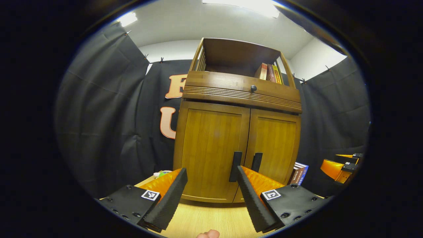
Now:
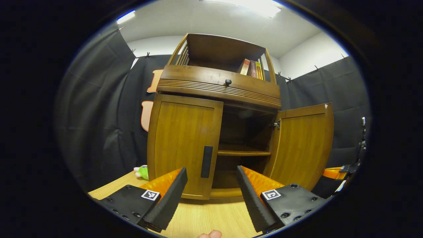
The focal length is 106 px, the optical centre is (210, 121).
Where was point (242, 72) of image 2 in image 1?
[261, 77]
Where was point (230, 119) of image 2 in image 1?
hidden
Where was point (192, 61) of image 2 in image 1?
[209, 66]
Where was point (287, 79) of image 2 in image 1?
[301, 80]
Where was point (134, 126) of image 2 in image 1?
[152, 132]
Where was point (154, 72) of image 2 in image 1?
[170, 77]
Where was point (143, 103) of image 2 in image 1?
[162, 109]
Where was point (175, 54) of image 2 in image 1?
[196, 59]
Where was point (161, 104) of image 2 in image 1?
[188, 111]
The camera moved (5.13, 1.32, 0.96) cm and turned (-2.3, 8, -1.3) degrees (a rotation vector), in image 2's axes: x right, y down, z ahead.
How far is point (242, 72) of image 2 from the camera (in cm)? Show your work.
Same point in image 1: (261, 77)
Lens distortion: too large to triangulate
Estimated depth ≈ 57.9 cm
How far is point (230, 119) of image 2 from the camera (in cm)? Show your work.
Same point in image 1: hidden, so can't triangulate
Estimated depth ≈ 76.3 cm
